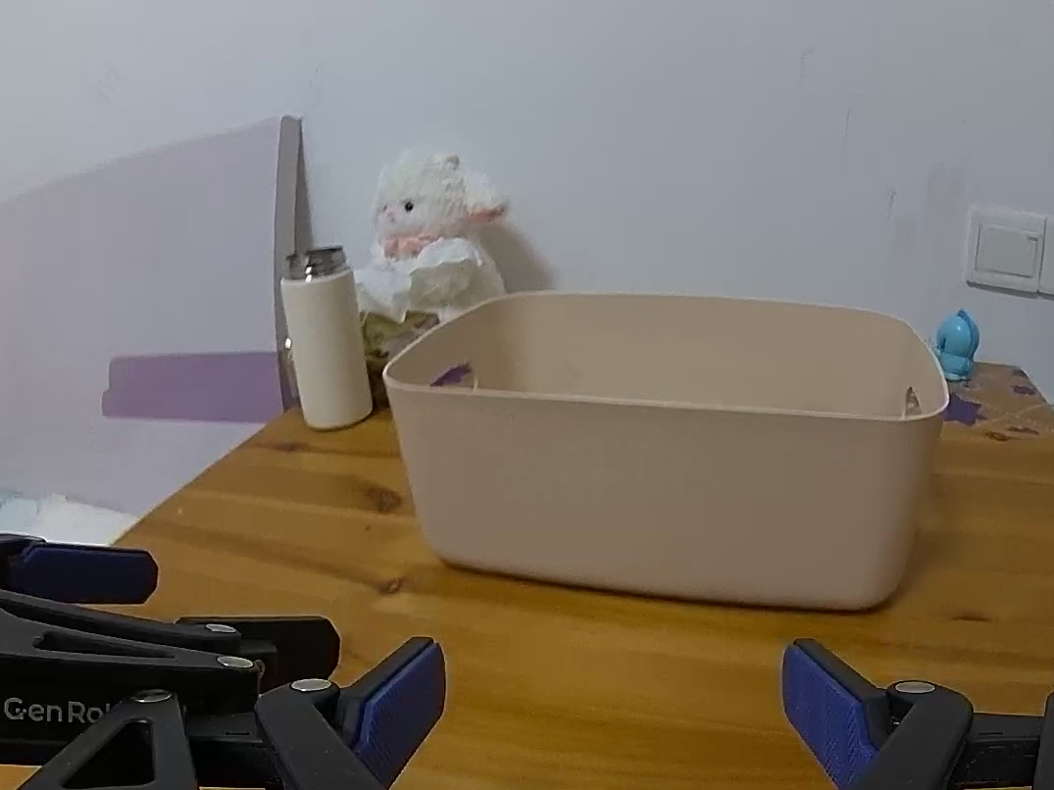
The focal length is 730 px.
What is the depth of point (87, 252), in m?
0.828
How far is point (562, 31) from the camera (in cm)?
68.1
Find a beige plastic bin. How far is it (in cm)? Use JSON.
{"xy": [739, 451], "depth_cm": 32.7}
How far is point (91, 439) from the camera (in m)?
0.924
